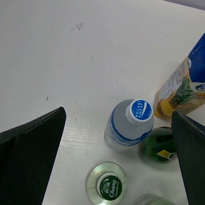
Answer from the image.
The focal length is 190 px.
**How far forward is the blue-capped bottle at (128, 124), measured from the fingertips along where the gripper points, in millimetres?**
40 millimetres.

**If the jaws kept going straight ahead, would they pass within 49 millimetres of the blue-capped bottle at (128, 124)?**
No.

